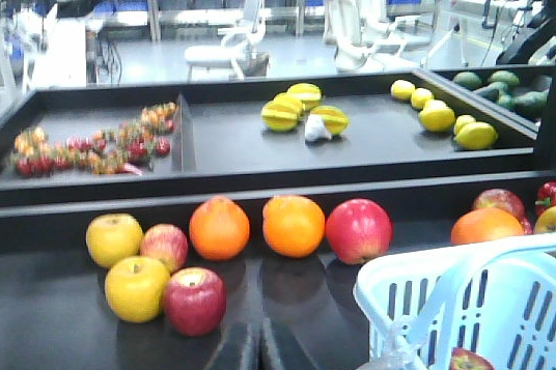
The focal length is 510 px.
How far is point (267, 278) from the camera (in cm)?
72.7
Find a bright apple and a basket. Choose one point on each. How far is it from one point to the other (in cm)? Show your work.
Bright apple: pixel (359, 227), depth ≈ 70.7 cm
Basket: pixel (495, 301), depth ≈ 51.4 cm
Offset across the image ≈ 12.1 cm
Depth offset = 70.7 - 51.4 = 19.3 cm
Straight-line distance = √(offset across the image² + depth offset²) = √(12.1² + 19.3²) = 22.8 cm
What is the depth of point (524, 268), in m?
0.49
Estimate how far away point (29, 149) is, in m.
1.14
